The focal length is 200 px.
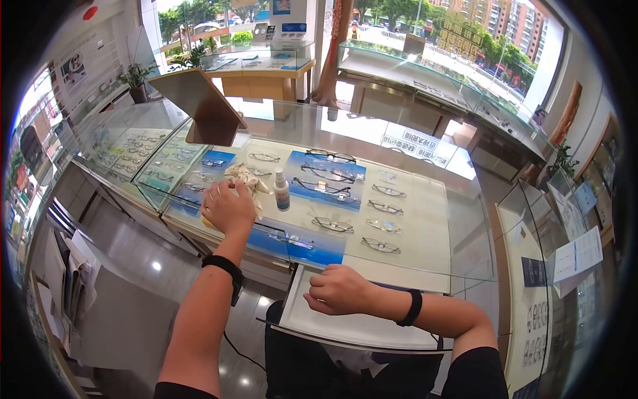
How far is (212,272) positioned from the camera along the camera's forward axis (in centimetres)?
28.3

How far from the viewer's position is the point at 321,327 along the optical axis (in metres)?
0.518

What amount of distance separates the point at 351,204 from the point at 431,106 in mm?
1657

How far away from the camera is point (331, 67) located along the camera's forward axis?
5.724 feet

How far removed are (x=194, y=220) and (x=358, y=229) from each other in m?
0.596

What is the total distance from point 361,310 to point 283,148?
2.362 ft

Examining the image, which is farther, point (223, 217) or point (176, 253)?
point (176, 253)

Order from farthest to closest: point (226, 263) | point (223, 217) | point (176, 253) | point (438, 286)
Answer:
point (176, 253) > point (438, 286) > point (223, 217) > point (226, 263)

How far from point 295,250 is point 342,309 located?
30.1cm

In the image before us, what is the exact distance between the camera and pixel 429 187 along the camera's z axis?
785mm

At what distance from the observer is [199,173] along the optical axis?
74.1 centimetres

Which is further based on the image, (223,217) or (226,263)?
(223,217)

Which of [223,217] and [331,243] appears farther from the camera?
[331,243]

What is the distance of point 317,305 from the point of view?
33.5 cm

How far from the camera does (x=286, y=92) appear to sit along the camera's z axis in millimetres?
1773

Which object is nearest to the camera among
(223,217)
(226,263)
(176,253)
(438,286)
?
(226,263)

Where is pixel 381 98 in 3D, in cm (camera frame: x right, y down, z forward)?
(65.5, -108.4, 180.6)

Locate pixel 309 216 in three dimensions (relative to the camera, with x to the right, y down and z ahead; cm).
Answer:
(-2.8, 4.0, 68.2)

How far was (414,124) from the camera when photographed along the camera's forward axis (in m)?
1.892

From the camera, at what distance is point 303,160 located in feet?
2.577

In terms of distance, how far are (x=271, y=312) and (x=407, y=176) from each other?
0.787 m

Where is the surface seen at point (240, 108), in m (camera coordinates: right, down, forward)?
(-1.319, -1.671, 3.063)

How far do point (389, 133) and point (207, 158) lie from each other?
258.5cm
